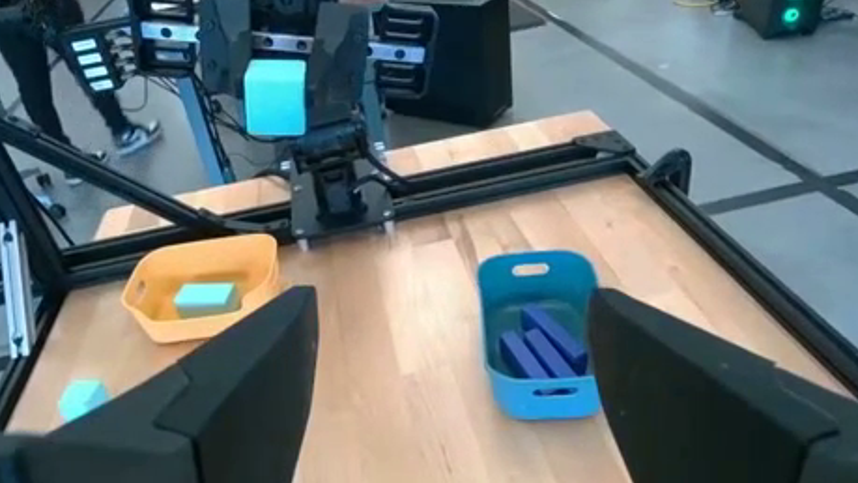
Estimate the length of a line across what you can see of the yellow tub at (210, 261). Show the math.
Real size ≈ 16.2 cm
Edge pixels: (122, 301), (279, 278)
Size in pixels = √((279 - 122)² + (301 - 278)²) = 159 px
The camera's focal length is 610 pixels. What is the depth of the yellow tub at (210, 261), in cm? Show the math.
Depth = focal length × real size / size in pixels = 610 × 16.2 / 159 = 62.2 cm
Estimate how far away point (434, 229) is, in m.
0.730
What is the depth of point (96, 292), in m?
0.724
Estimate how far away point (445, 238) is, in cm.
71.3
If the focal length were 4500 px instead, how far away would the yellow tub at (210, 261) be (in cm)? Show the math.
Depth = focal length × real size / size in pixels = 4500 × 16.2 / 159 = 458.5 cm
